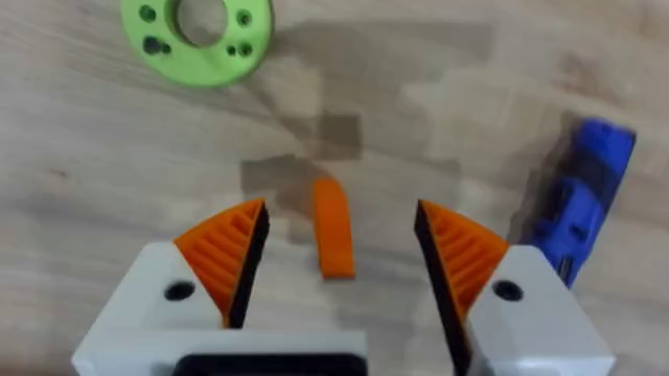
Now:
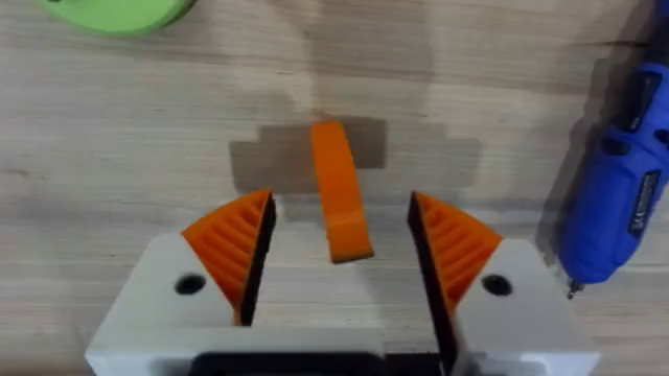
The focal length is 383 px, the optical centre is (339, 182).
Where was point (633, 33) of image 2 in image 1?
[557, 156]
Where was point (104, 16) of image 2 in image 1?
[181, 70]
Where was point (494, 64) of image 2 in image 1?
[459, 158]
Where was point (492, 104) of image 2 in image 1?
[454, 188]
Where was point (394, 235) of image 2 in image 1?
[362, 283]
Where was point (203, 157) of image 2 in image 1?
[220, 189]
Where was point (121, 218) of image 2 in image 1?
[134, 229]
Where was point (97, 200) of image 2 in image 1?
[119, 209]
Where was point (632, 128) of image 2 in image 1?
[554, 222]
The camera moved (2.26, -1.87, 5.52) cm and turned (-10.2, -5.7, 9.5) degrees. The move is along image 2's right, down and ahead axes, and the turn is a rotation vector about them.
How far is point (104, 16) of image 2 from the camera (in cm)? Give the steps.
Match in image 1: (181, 70)
Lens distortion: small
Corrected for the turn = (181, 70) rotated by (10.2, 5.7, -9.5) degrees = (193, 24)
Parallax in x = 193 − 104 = 89 px
Pixels from centre = 193 − 339 = -146 px
Depth = (focal length × move right − pixels from centre × move ahead) / parallax = (383 × 2.26 − (-146) × 5.52) / 89 = (865.58 − (-805.92)) / 89 = 1671.5 / 89 = 18.8 cm
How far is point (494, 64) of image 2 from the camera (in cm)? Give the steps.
Match in image 1: (459, 158)
Lens distortion: small
Corrected for the turn = (459, 158) rotated by (10.2, 5.7, -9.5) degrees = (495, 62)
Parallax in y = 62 − 64 = -2 px, too small to triangulate
Depth ≈ 23.7 cm
